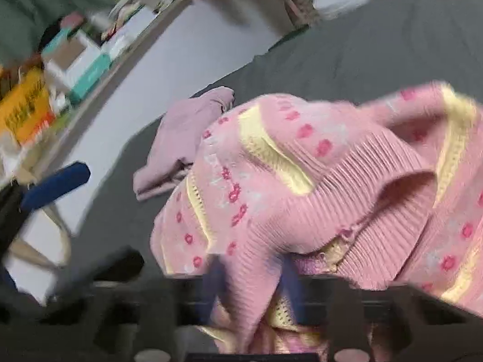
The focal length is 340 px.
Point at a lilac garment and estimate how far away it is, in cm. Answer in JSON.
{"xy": [187, 134], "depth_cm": 43.2}
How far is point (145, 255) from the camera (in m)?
0.401
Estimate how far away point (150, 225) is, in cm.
43.7
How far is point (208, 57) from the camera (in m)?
1.132
